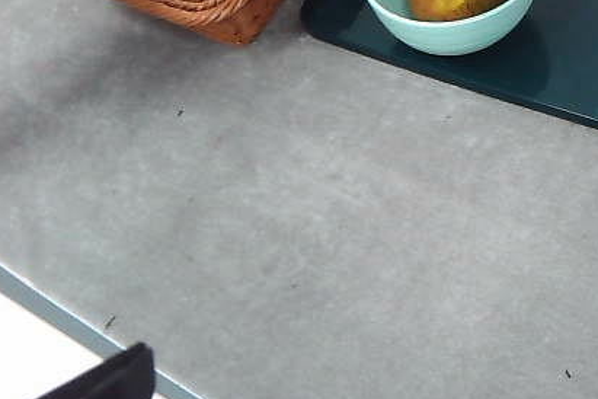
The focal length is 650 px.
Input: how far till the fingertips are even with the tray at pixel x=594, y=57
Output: 32.7 centimeters
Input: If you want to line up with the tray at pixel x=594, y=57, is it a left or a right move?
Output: right
